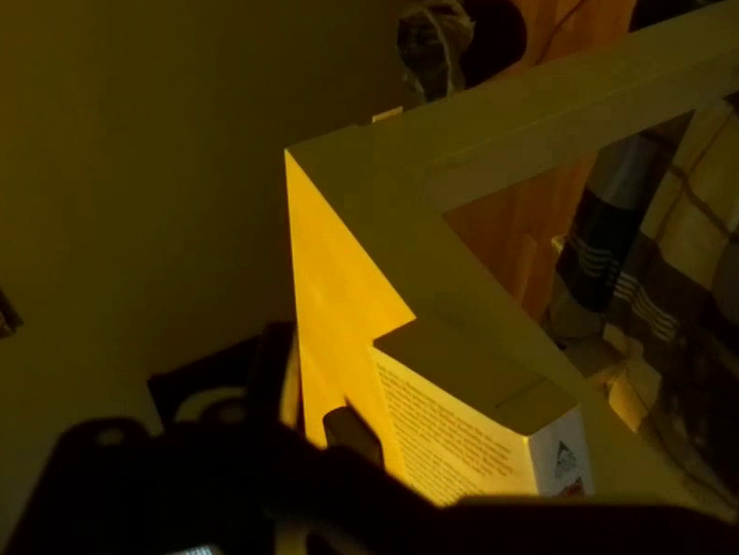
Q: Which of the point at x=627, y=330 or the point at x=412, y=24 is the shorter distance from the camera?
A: The point at x=627, y=330.
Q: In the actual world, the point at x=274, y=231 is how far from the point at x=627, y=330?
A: ~1.63 meters.
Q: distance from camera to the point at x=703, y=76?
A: ~0.51 meters.
